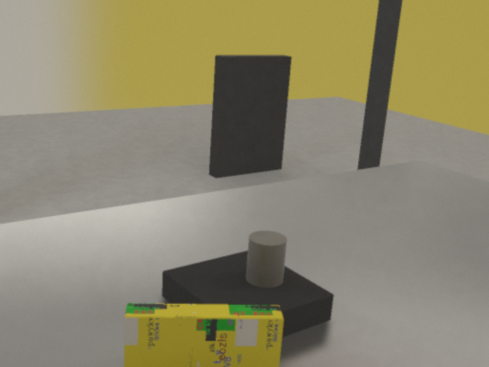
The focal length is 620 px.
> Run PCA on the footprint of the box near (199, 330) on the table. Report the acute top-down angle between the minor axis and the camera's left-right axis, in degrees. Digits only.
83
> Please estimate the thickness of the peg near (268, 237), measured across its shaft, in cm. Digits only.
3.4
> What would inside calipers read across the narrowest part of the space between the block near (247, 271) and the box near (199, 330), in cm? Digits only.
0.4
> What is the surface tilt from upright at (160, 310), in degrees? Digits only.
90
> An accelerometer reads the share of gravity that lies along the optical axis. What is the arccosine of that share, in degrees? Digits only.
73
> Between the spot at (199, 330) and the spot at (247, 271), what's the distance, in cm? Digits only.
11.2
